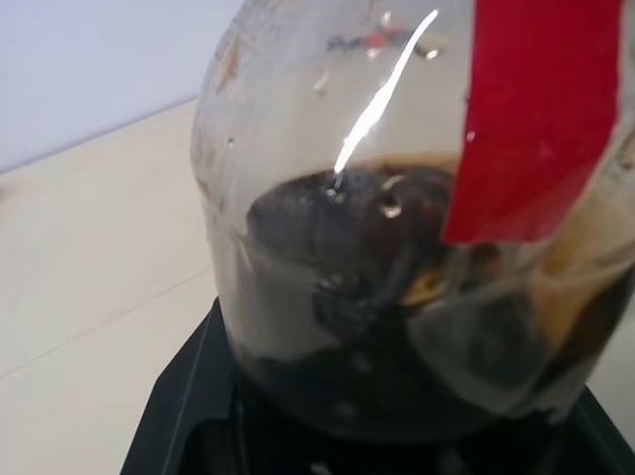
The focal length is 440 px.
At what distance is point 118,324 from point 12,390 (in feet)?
0.20

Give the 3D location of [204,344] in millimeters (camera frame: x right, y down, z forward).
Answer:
(-18, 18, 71)

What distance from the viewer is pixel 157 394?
69 millimetres

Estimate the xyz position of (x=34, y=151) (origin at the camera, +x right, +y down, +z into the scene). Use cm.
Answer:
(-31.2, -9.6, 47.3)

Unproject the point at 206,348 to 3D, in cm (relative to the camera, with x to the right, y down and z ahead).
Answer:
(-1.8, 1.8, 7.0)

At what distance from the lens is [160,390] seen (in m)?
0.07

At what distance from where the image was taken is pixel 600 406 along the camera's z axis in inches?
2.80

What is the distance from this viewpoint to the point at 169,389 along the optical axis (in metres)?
0.07

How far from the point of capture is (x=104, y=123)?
50.4 centimetres

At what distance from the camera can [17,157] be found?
464 millimetres

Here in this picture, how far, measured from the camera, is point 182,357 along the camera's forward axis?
83 mm

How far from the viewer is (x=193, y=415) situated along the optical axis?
6.2cm

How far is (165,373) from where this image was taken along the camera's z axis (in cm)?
8.2
